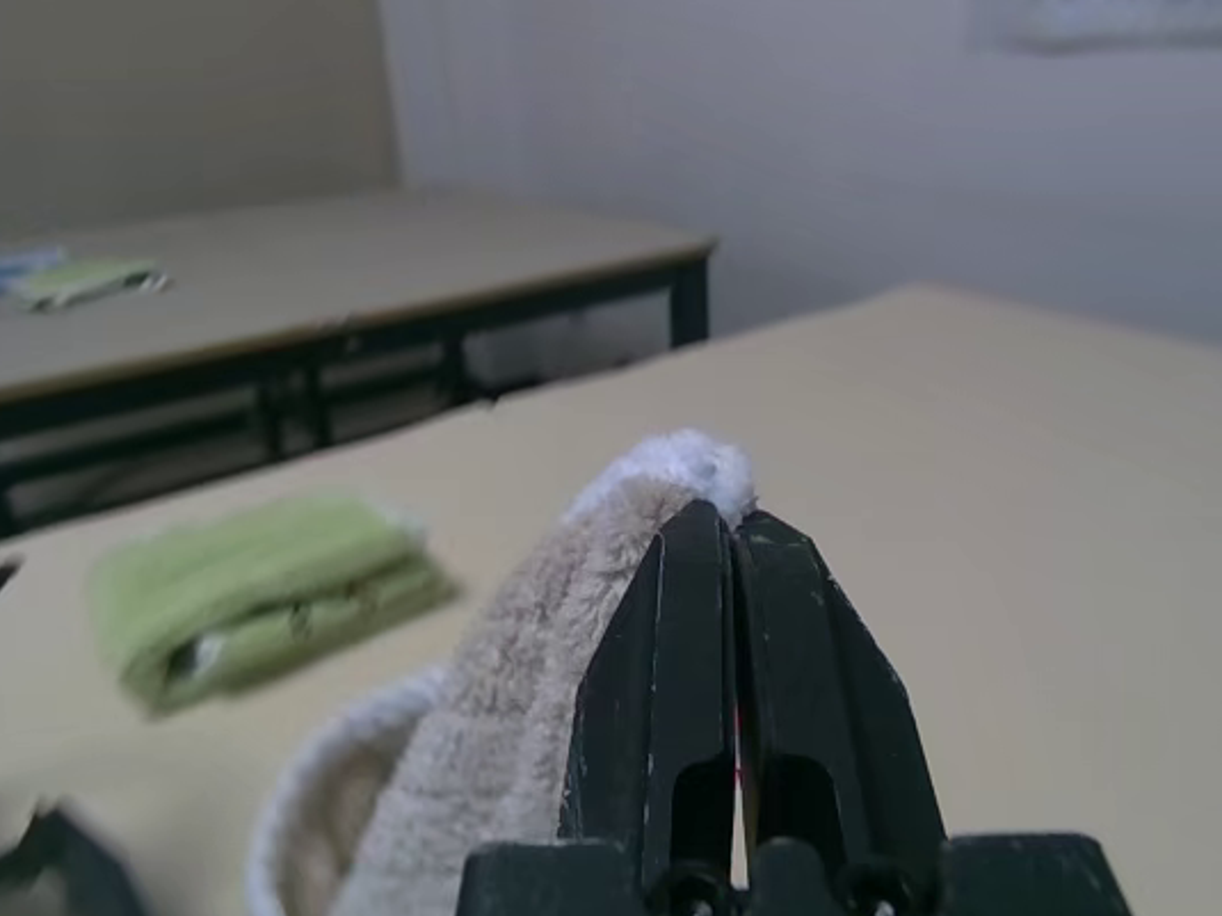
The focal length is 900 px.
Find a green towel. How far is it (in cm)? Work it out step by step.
Location: (213, 608)
Edges: (99, 644), (421, 536)
Apparent size = sqrt((421 - 99)^2 + (644 - 536)^2) = 340 px
Physical size ≈ 17.0 cm
Depth = focal length * physical size / apparent size = 900 * 17.0 / 340 = 45.0 cm
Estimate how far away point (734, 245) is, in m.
1.740
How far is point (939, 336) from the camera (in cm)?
97.9
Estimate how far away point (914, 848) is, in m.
0.074
